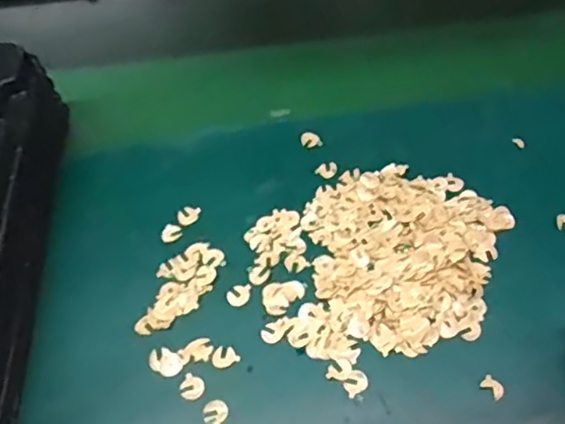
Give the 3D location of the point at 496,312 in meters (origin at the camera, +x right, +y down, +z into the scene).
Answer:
(0.174, 0.082, 0.463)

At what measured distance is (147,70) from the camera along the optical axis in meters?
0.741

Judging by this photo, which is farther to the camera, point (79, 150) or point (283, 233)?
point (79, 150)

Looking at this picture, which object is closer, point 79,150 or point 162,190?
point 162,190

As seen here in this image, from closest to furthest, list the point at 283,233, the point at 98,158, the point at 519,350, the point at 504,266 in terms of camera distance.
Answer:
the point at 519,350 → the point at 504,266 → the point at 283,233 → the point at 98,158

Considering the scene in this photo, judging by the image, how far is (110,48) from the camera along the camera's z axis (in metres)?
0.992

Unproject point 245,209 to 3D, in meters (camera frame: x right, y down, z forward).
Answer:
(-0.030, -0.001, 0.563)

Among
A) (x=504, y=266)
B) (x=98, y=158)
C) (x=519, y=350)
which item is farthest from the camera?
(x=98, y=158)

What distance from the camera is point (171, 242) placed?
553 mm

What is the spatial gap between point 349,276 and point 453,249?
92 millimetres

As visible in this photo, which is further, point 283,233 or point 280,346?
point 283,233

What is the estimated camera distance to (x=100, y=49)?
3.294 feet

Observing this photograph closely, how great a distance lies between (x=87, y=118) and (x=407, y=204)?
350 millimetres

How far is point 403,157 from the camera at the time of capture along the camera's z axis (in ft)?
1.895

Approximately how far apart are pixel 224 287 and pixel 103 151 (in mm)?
220

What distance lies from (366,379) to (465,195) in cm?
19.9

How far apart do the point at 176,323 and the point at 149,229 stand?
103mm

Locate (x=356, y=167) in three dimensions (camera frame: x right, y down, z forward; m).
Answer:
(0.072, -0.041, 0.578)

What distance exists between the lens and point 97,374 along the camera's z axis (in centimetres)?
48.6

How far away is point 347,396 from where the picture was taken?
440mm

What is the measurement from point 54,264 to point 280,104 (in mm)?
274

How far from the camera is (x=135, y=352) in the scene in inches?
19.34

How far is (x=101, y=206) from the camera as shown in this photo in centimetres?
59.3
